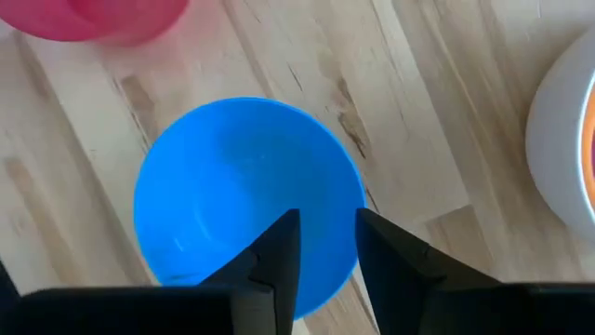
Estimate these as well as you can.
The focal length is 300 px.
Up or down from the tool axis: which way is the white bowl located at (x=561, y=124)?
Move the gripper up.
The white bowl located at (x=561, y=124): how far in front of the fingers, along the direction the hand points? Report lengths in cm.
That'd be 4.6 cm.
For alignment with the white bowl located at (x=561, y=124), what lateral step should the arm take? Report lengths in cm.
Roughly 11.2 cm right.
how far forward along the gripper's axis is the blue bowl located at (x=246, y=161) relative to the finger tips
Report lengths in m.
0.086 m or so.
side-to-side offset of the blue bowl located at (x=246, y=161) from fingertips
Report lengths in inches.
Looks like 1.9 in left.
